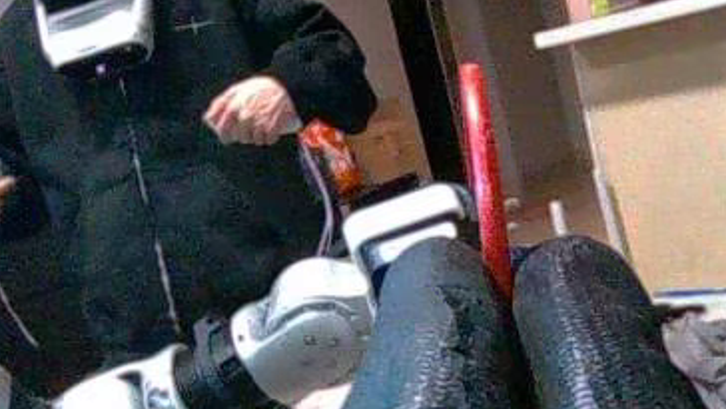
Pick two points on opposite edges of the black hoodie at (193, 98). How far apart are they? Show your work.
Actual size ≈ 49.7 cm
Endpoints: (51, 224), (305, 0)
Size in the image = √((305 − 51)² + (224 − 0)²) = 339 px
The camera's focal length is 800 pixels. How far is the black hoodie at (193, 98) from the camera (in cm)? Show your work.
Depth = focal length × actual size ÷ size in the image = 800 × 49.7 ÷ 339 = 117.3 cm
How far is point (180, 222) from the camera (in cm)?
111.0
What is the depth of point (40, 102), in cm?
113.5
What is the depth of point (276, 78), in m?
1.087
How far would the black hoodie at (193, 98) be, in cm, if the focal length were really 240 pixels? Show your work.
Depth = focal length × actual size ÷ size in the image = 240 × 49.7 ÷ 339 = 35.2 cm
